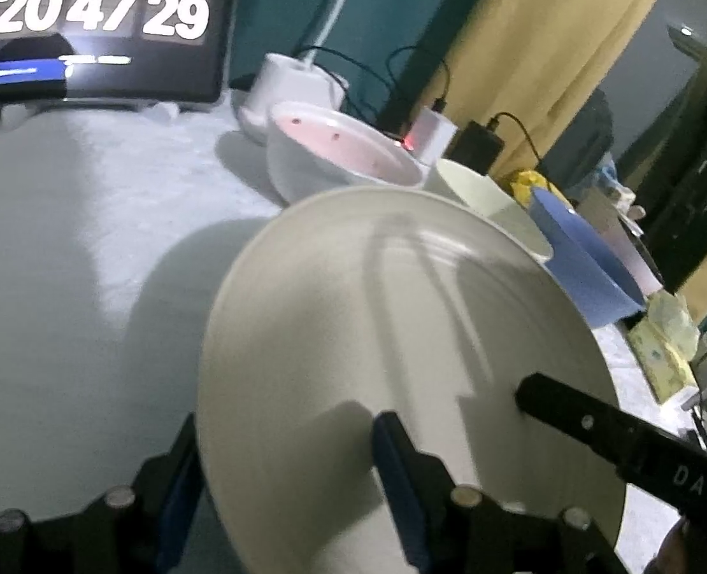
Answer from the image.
(1) Which sits closer to the camera, the large cream plate near (374, 354) or the tablet near (95, 17), in this frame?
Solution: the large cream plate
(2) Which sits closer to the camera, the surface at (565, 109) or the surface at (182, 448), in this frame?
Solution: the surface at (182, 448)
(3) Which sits closer to the camera, the surface at (428, 291) or the surface at (287, 195), in this frame?
Solution: the surface at (428, 291)
(4) Which sits closer to the camera, the surface at (338, 155) or the surface at (271, 378), in this frame?
Solution: the surface at (271, 378)
(5) From this vantage point, how far off is the surface at (426, 129), in meters?
Solution: 0.406 meters
